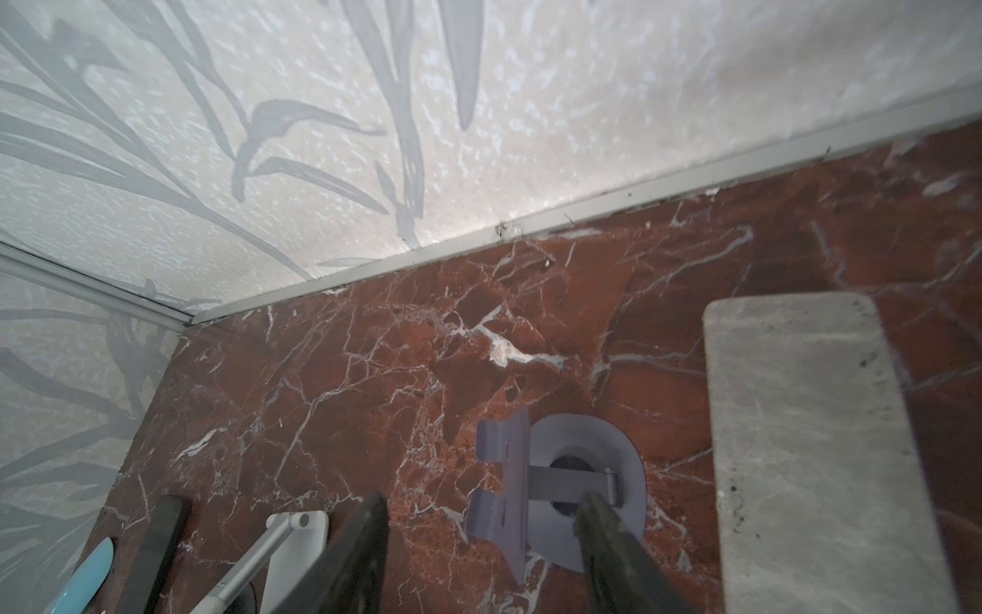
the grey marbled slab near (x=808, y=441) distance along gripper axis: 47 millimeters
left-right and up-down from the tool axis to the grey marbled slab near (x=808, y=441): Right 140 millimeters, down 25 millimeters
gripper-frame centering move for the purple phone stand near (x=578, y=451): Right 62 millimeters, down 86 millimeters
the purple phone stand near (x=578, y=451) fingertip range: 144 millimeters
